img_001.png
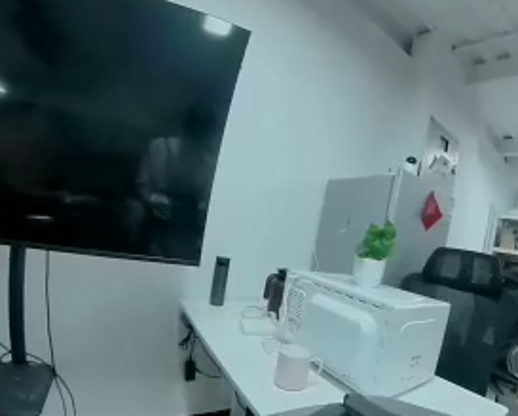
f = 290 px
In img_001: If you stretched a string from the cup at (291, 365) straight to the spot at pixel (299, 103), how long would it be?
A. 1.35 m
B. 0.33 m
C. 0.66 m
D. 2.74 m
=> A
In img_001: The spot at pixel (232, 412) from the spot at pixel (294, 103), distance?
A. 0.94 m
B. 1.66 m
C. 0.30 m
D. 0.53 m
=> B
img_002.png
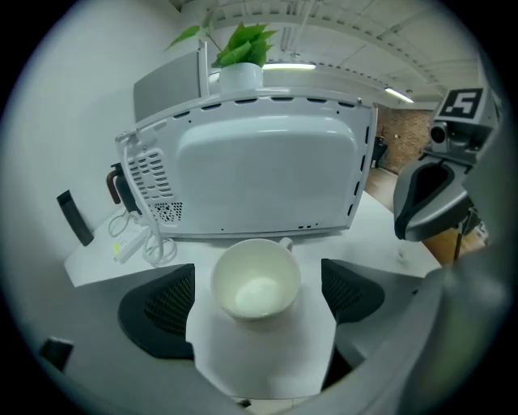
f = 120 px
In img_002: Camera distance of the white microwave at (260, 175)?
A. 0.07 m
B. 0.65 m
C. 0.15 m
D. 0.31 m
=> C
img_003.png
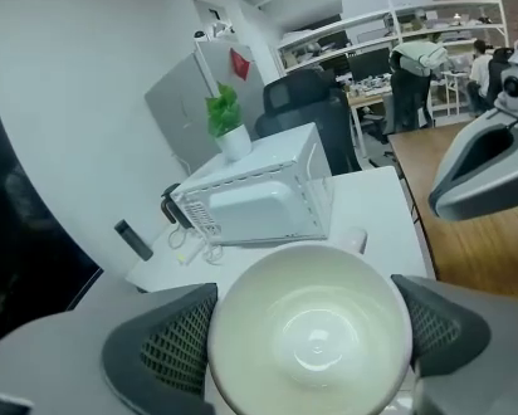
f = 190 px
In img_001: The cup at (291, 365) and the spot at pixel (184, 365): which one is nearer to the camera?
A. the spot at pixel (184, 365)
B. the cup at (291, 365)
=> B
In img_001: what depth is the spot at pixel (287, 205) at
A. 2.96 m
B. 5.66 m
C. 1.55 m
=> C
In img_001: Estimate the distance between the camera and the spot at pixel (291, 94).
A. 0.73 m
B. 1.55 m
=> B
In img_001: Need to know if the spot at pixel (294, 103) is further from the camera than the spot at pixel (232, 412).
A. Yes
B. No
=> A
